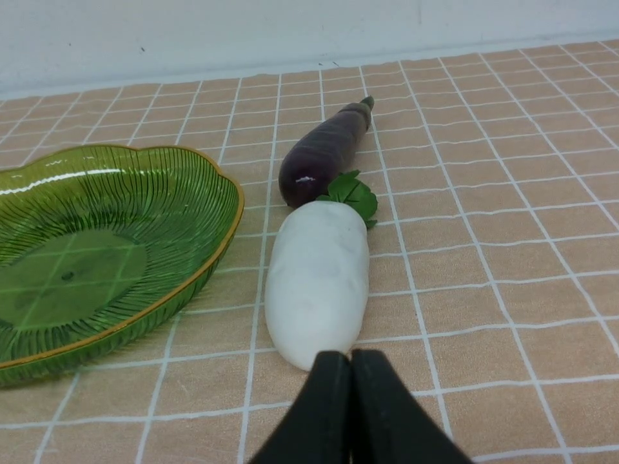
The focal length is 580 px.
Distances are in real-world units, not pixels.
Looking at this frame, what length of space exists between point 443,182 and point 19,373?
1.061 feet

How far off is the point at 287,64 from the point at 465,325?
492mm

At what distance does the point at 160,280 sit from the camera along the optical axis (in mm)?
395

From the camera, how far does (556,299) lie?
341 millimetres

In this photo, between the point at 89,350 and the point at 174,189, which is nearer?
the point at 89,350

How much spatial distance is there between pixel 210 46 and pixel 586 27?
1.500 ft

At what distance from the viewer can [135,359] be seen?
339 mm

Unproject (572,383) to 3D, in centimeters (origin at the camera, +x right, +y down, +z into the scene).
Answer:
(13.3, 7.7, 29.0)

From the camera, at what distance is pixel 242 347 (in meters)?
0.336

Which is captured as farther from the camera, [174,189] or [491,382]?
[174,189]

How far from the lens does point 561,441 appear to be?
0.866ft

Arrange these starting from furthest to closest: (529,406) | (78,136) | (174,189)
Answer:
(78,136) → (174,189) → (529,406)

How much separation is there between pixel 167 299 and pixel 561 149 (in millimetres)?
348

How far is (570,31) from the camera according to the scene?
70.9cm

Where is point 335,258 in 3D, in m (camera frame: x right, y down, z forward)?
(0.014, 0.015, 0.316)

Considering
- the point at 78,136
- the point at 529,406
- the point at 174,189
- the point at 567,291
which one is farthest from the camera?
the point at 78,136

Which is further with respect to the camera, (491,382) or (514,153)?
(514,153)

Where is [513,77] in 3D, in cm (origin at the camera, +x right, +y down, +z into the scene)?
(21.8, -16.5, 62.2)

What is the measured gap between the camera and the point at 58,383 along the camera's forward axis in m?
0.329

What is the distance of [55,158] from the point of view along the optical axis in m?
0.475

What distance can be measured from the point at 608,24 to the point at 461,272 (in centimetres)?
50.5

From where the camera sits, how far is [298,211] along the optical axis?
0.360m

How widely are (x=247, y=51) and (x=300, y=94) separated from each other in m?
0.120
